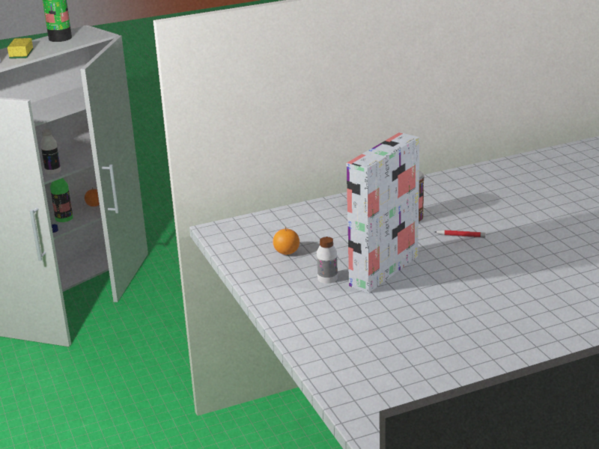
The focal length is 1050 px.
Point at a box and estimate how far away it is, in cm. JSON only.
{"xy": [382, 210], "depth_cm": 225.1}
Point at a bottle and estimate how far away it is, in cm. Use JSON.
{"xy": [326, 261], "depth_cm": 231.4}
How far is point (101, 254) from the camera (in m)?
3.83
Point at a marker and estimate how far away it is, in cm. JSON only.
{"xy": [462, 233], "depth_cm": 250.3}
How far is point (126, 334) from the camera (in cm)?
336.3
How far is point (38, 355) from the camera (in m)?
3.27
